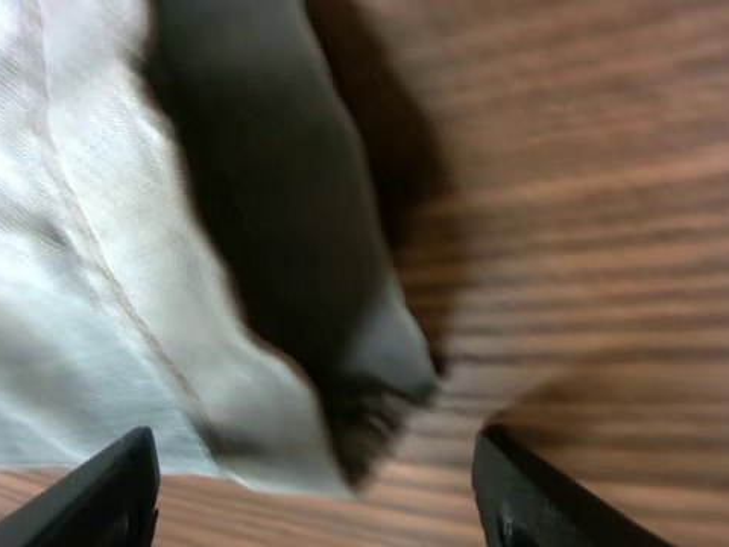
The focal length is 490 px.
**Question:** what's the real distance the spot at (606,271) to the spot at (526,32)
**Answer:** Approximately 34mm.

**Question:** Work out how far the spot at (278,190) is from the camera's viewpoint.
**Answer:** Approximately 79mm.

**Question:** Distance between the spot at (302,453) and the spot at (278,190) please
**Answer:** Approximately 41mm.

